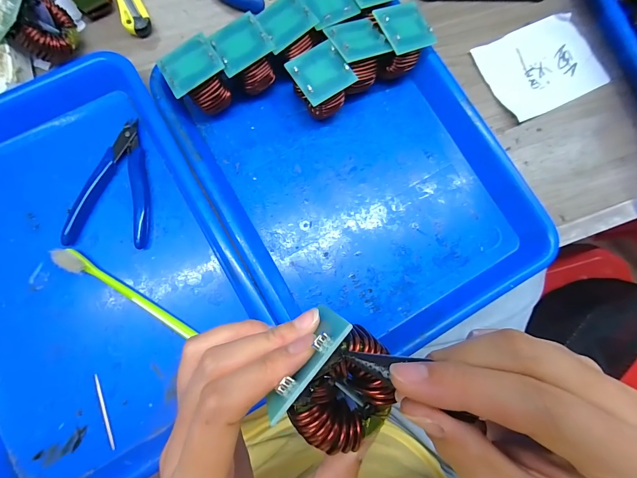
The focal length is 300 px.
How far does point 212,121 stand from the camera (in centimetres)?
29.2

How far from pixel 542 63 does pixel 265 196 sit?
33.4cm

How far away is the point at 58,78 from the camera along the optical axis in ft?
0.847

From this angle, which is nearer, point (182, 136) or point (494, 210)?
point (182, 136)

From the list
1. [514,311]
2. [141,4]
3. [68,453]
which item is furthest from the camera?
[514,311]

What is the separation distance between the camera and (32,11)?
0.255m

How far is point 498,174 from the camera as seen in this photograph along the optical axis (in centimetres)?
27.6

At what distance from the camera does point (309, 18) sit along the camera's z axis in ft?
0.838

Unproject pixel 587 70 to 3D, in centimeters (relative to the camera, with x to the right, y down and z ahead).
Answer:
(29.2, -18.3, 32.6)

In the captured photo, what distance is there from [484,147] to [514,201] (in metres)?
0.057

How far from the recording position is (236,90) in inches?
11.46

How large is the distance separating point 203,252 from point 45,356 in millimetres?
154

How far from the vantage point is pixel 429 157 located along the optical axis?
29.5cm

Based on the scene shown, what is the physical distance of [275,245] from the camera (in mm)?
273

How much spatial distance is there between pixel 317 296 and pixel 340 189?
4.04 inches

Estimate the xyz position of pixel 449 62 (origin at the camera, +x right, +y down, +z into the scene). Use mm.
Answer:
(143, -191, 325)

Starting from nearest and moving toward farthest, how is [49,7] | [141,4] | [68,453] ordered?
[68,453] < [49,7] < [141,4]

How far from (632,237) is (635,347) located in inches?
32.61

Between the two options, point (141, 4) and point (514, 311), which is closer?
point (141, 4)

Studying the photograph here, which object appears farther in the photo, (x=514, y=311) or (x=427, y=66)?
(x=514, y=311)

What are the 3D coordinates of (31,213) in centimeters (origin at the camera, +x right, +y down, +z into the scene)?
(-26.2, -2.3, 27.4)

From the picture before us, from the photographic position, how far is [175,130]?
0.848 feet

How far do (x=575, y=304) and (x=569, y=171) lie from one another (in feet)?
1.118
